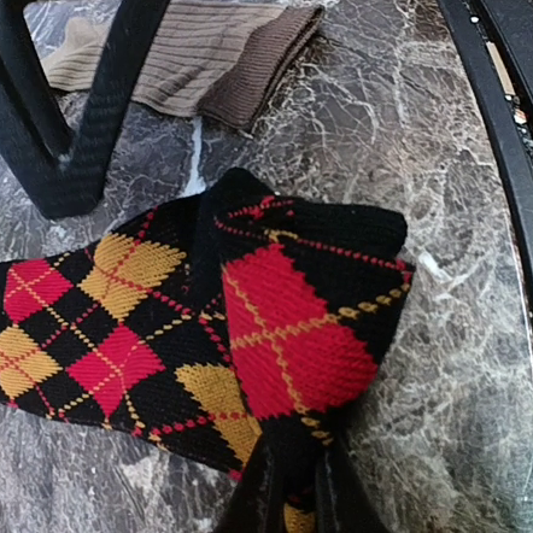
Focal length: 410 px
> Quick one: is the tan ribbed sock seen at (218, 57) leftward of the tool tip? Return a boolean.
True
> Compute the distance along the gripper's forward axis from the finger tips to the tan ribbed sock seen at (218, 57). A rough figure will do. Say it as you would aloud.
One hundred forty-one millimetres
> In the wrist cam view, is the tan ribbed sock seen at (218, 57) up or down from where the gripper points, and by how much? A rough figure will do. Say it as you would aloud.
Ninety-five millimetres up
